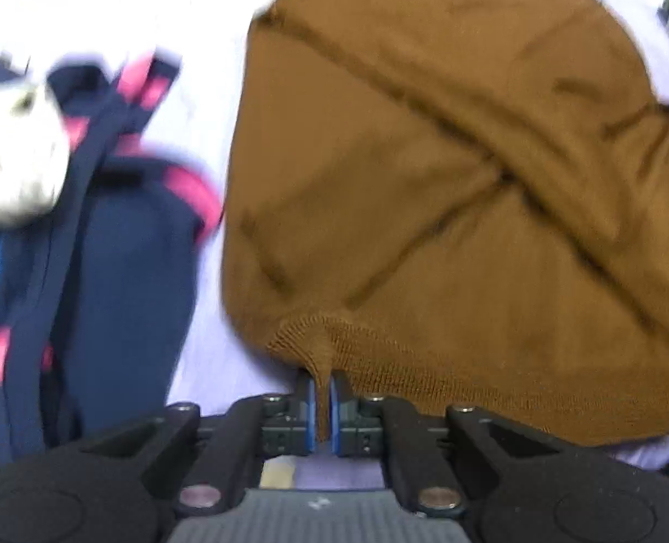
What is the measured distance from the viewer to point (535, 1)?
1.148 feet

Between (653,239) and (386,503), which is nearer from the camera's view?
(386,503)

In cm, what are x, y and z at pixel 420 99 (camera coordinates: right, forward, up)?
(6.3, 27.2, 12.4)

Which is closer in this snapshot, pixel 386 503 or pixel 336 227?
pixel 386 503

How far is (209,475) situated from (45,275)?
0.491ft

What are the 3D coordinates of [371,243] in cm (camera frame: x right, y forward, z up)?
(2.1, 22.5, 1.6)

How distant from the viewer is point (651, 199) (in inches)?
10.43

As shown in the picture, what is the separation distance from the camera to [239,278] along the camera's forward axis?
0.21 meters

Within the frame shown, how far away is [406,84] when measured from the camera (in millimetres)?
275

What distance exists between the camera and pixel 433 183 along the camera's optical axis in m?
0.25

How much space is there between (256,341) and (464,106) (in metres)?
0.22

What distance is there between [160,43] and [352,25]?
0.16 metres

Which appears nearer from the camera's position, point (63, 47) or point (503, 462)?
point (503, 462)

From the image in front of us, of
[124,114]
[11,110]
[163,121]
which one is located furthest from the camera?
[163,121]

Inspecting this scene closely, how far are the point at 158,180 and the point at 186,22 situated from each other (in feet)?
0.59

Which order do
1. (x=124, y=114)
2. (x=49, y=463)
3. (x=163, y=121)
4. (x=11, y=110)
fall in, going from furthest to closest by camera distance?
(x=163, y=121)
(x=124, y=114)
(x=11, y=110)
(x=49, y=463)

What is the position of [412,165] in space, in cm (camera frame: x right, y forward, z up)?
(5.0, 25.0, 6.7)

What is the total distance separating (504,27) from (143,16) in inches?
13.26

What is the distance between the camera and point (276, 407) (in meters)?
0.10

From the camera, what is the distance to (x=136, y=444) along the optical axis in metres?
0.08

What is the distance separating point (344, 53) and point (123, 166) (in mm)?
184

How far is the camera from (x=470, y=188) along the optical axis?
25.1 cm

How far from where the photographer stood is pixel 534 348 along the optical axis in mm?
219
